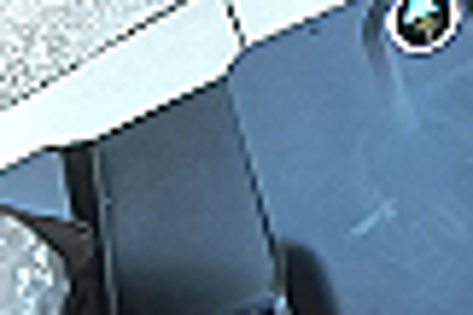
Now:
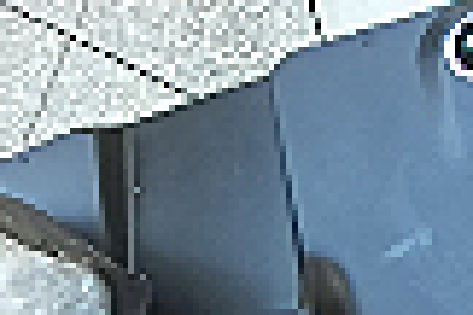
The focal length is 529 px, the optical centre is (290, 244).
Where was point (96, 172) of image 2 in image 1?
[65, 188]
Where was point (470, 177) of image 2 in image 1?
[425, 147]
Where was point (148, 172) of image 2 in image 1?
[118, 183]
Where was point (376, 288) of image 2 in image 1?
[347, 265]
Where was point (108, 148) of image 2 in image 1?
[74, 165]
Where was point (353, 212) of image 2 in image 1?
[317, 195]
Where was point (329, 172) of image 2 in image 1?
[291, 158]
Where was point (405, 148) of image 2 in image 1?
[361, 127]
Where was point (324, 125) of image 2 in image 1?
[280, 114]
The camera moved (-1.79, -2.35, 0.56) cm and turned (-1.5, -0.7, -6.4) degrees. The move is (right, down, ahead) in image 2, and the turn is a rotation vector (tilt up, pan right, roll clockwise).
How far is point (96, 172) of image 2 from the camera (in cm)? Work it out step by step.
Same point in image 1: (65, 188)
Lens distortion: small
Corrected for the turn = (65, 188) rotated by (1.5, 0.7, 6.4) degrees = (80, 150)
Shift in y = 150 - 172 = -22 px
Pixels from centre = 150 - 244 = -94 px
Depth = (focal length × move down - pixels from centre × move ahead) / shift = (529 × (-2.35) - (-94) × 0.56) / (-22) = (-1243.15 - (-52.64)) / (-22) = -1190.51 / (-22) = 54.1 cm
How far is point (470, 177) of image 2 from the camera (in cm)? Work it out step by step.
Same point in image 1: (425, 147)
Lens distortion: small
Corrected for the turn = (425, 147) rotated by (1.5, 0.7, 6.4) degrees = (443, 148)
Shift in y = 148 - 177 = -29 px
Pixels from centre = 148 - 244 = -96 px
Depth = (focal length × move down - pixels from centre × move ahead) / shift = (529 × (-2.35) - (-96) × 0.56) / (-29) = (-1243.15 - (-53.76)) / (-29) = -1189.39 / (-29) = 41.0 cm
